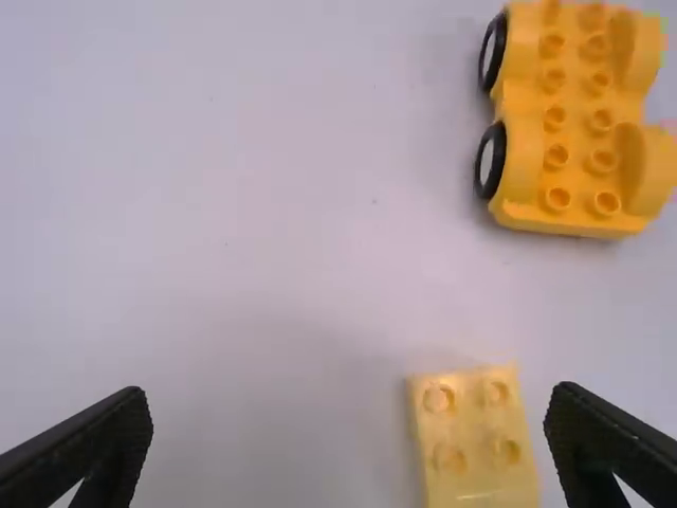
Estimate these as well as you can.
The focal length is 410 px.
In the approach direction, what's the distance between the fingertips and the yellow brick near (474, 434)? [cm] 1.4 centimeters
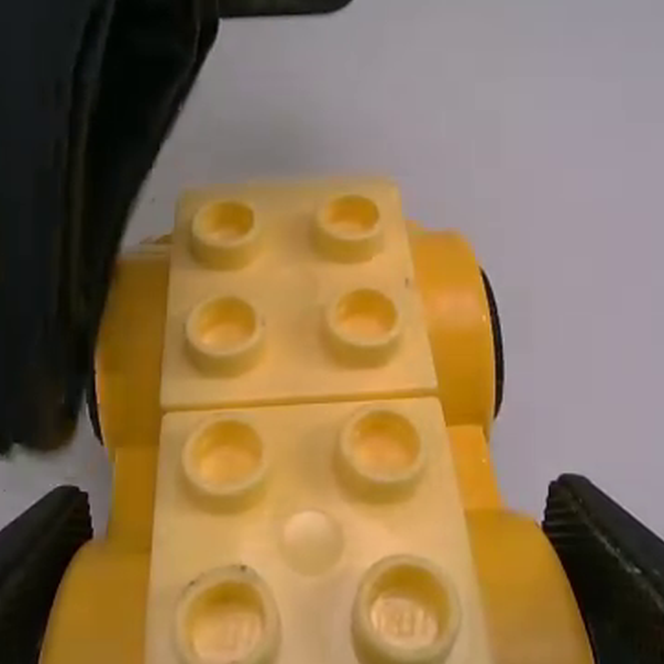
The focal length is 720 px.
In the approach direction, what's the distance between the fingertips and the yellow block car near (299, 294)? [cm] 0.8 centimeters
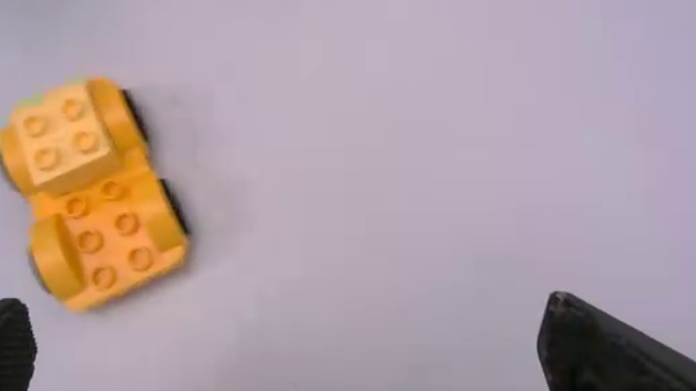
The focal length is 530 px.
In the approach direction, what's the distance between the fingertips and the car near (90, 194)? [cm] 11.6 centimeters
